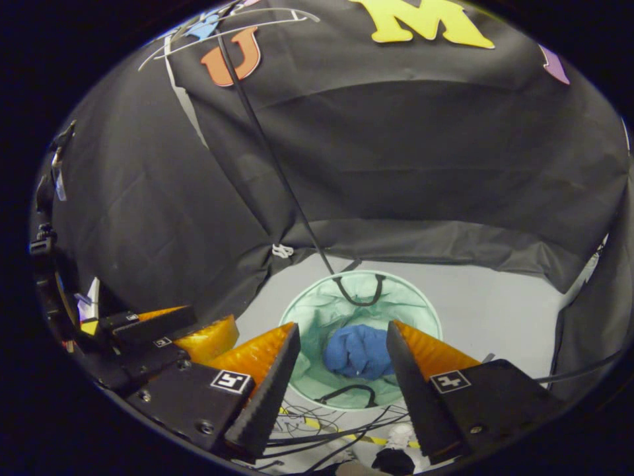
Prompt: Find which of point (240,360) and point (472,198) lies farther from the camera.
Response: point (472,198)

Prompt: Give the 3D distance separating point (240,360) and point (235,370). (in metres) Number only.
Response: 0.011

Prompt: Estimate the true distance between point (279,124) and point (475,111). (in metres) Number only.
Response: 0.619

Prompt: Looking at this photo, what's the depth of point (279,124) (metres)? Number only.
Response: 0.629

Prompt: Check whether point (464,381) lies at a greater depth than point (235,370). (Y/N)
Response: N

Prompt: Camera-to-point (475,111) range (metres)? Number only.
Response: 0.348

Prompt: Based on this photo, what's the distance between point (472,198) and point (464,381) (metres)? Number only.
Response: 0.816

